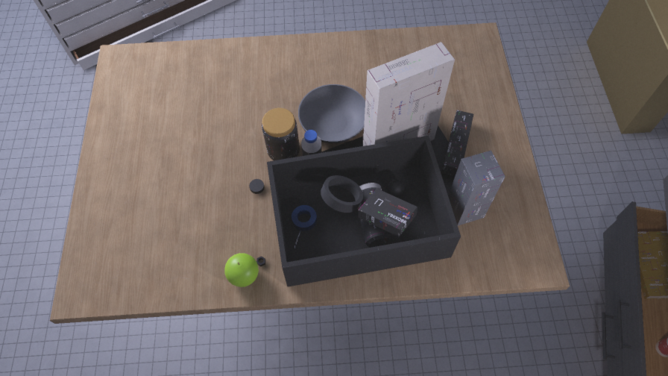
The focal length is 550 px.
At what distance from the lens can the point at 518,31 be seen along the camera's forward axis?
269.8cm

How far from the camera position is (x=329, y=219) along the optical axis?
131.4cm

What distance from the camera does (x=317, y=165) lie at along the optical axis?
4.240 feet

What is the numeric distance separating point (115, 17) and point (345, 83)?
155.6cm

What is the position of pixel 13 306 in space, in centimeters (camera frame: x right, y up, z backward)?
(-120.3, -44.4, -207.3)

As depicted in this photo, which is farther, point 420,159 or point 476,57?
point 476,57

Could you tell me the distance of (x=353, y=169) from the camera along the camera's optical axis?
4.387 ft

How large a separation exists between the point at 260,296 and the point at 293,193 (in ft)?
0.870

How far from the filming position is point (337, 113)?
1462 millimetres

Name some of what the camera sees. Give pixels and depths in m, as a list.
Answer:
- box [407, 95]: 1.191 m
- bottle [311, 143]: 1.316 m
- cap [256, 186]: 1.352 m

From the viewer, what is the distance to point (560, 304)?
6.710ft

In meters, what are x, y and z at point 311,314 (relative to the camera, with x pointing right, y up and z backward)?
(-0.084, -0.467, -2.041)

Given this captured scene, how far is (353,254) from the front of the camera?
114.6cm

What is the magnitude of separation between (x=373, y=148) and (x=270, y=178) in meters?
0.245

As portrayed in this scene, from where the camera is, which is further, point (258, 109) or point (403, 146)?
point (258, 109)

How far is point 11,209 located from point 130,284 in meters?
1.347

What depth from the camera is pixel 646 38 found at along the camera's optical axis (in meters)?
2.170
